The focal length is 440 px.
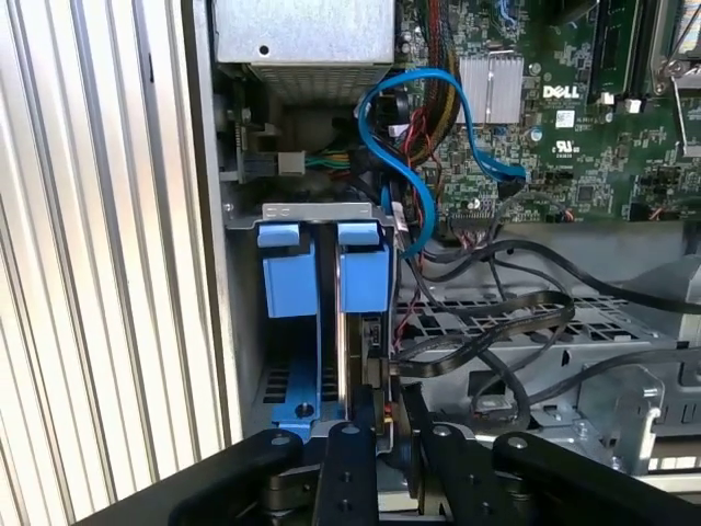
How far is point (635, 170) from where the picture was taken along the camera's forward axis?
1.062ft

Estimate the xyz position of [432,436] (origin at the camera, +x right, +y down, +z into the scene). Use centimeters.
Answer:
(2.0, 4.2, 10.7)

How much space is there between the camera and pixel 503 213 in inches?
12.73

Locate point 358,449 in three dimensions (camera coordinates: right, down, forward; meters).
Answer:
(0.002, 0.042, 0.101)

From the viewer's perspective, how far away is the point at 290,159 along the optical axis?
0.218 metres

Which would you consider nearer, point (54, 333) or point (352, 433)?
point (352, 433)

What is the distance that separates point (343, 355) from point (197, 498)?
0.390 ft

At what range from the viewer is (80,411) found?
34.3 cm

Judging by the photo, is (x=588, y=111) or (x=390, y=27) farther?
(x=588, y=111)

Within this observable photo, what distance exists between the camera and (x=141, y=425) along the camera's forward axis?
0.351 metres

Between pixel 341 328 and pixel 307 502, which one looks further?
pixel 341 328

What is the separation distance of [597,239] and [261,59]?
0.309 m

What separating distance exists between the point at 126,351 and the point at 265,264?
0.222 metres

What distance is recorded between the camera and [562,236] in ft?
1.134

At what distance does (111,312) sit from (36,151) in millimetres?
124

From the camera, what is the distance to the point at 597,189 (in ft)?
1.066

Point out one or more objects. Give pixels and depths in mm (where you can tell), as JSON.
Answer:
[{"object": "dark connector", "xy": [378, 367], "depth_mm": 198}, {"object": "motherboard", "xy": [570, 99], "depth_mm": 305}, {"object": "blue cable", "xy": [464, 107]}, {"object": "disk", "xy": [348, 341], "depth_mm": 195}]

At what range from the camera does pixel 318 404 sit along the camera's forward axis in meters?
0.235
